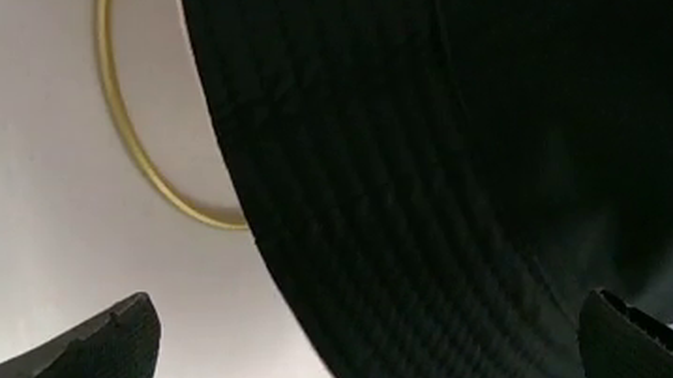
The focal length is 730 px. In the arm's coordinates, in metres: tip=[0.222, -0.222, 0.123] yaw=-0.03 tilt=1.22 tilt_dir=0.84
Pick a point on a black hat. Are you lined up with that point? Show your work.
Black hat: pixel (544, 32)
Going straight down, the gripper lands at: (306, 301)
Offset right in the picture ≈ 0.019 m
Offset up in the picture ≈ 0.056 m
Picture right, in the arm's axes = (cos(yaw), sin(yaw)) = (cos(-0.03), sin(-0.03)) = (1.000, -0.030)
Picture up, in the arm's axes = (-sin(yaw), cos(yaw)) = (0.030, 1.000)
Move = offset right × picture right + offset up × picture up = 0.019 × (1.000, -0.030) + 0.056 × (0.030, 1.000) = (0.021, 0.055) m
Goal = tip + move = (0.222, -0.222) + (0.021, 0.055) = (0.243, -0.167) m
Distance to move = √(0.021² + 0.055²) = 0.059 m
Lined up (within 0.02 m)? 0.059 ≥ 0.02, so no
